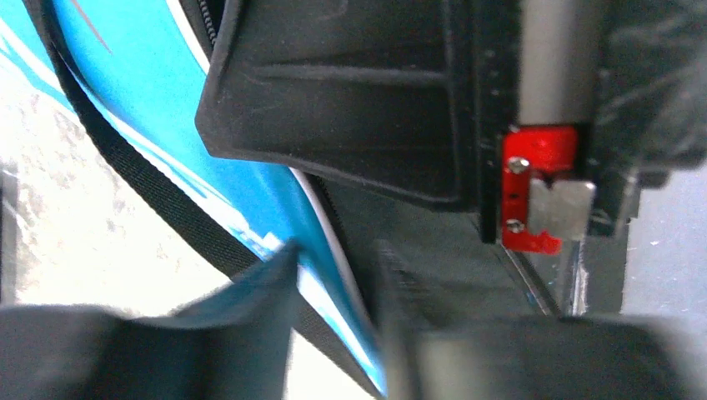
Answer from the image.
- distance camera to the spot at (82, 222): 26.5 cm
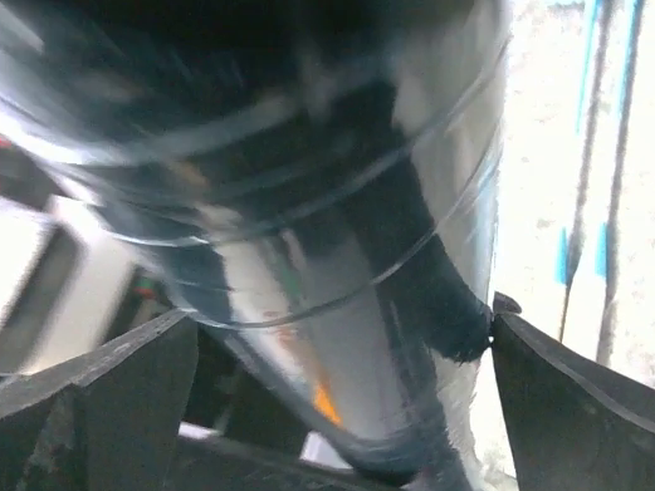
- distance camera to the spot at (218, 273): 8.5 cm
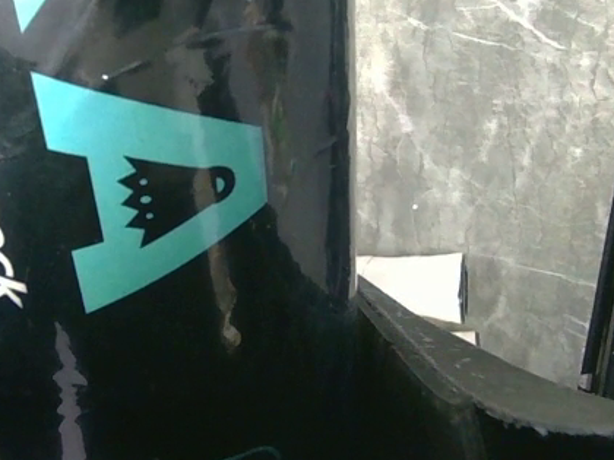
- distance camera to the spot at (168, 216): 7.0 cm
